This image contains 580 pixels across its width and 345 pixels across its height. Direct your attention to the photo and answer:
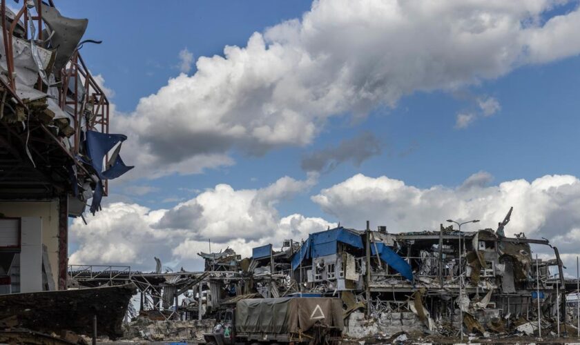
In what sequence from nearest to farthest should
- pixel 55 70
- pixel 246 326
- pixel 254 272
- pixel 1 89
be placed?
1. pixel 1 89
2. pixel 55 70
3. pixel 246 326
4. pixel 254 272

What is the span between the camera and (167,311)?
2164 inches

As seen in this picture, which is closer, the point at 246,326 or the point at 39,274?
the point at 39,274

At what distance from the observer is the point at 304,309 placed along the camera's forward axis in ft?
87.6

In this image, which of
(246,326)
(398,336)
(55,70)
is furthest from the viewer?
(398,336)

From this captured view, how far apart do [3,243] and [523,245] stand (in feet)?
133

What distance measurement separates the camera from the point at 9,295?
20625 mm

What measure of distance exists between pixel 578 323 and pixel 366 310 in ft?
51.1

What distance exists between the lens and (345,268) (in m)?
48.6

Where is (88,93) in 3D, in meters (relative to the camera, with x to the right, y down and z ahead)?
(-7.72, -3.02, 26.03)

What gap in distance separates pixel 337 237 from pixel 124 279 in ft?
59.0

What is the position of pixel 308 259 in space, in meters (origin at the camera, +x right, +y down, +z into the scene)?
(1.52, 6.97, 54.34)

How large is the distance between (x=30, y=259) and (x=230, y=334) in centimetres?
924

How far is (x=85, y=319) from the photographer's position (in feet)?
74.4

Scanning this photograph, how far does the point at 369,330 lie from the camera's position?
46031 millimetres

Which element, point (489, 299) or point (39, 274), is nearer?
point (39, 274)

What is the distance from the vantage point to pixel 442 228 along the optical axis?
48.1m

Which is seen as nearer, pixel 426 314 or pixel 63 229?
pixel 63 229

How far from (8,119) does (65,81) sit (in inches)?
300

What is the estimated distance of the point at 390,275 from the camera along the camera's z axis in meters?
48.1

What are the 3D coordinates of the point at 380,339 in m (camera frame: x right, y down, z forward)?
(5.78, 10.62, 43.34)

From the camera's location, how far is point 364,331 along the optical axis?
1811 inches

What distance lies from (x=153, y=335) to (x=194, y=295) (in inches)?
512
